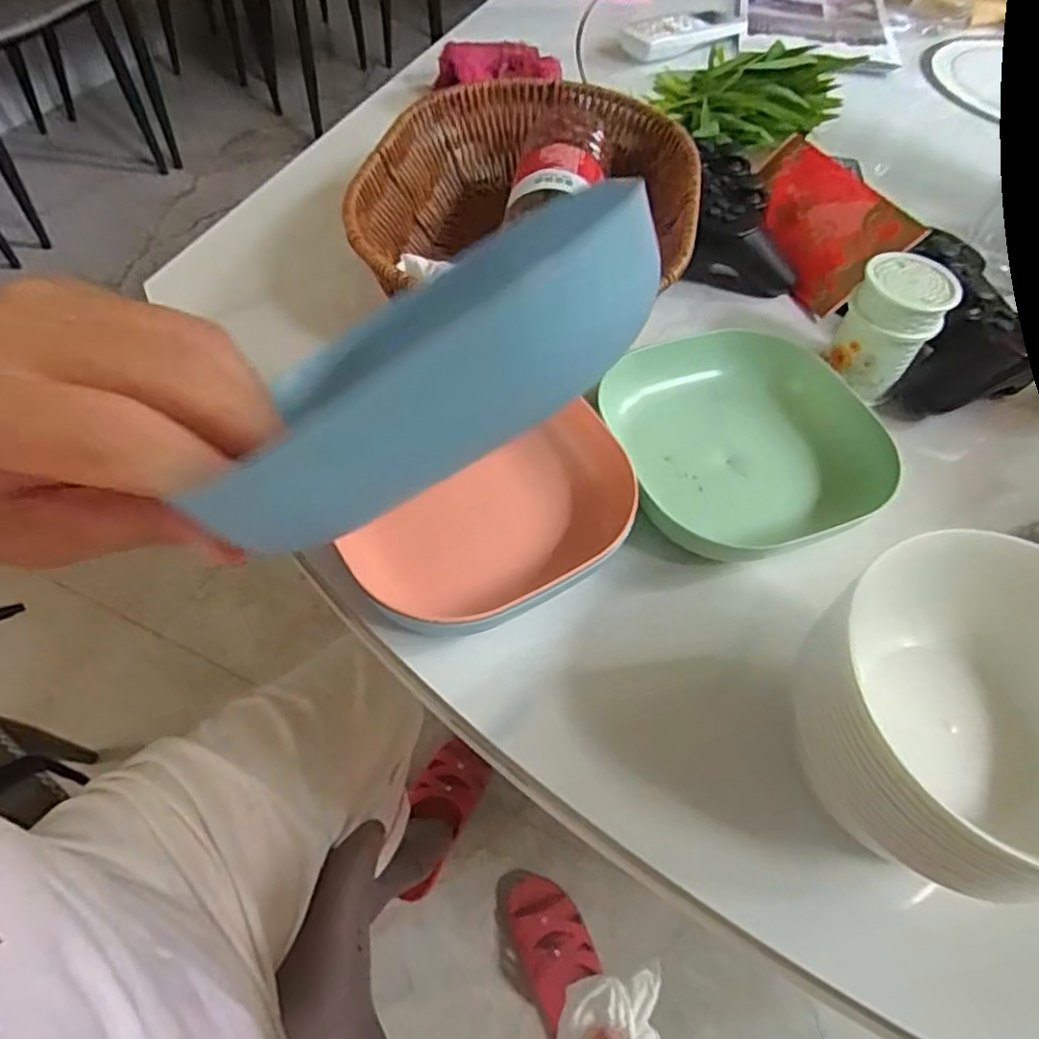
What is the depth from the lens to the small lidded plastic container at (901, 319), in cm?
38.8
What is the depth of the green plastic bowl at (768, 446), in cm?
37.1
